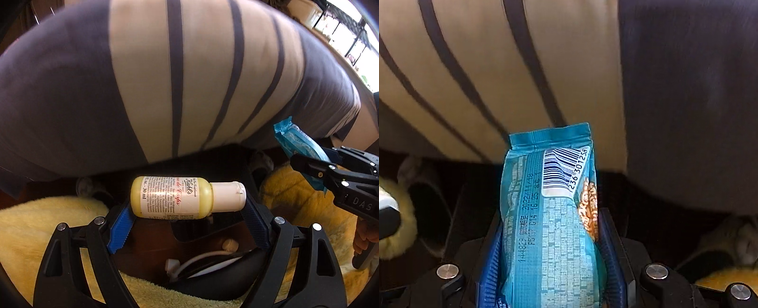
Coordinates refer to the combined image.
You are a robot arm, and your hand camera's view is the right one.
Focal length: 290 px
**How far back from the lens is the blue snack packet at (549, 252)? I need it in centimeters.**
Approximately 9.4 centimeters.

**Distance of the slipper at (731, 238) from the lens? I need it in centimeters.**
About 39.4 centimeters.

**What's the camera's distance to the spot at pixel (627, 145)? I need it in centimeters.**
I'd say 20.3 centimeters.

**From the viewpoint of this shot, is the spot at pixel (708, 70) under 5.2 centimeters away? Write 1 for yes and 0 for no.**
0

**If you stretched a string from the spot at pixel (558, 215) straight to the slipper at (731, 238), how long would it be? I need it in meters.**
Estimated: 0.410 meters.

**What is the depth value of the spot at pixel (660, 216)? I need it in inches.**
Estimated at 18.7 inches.

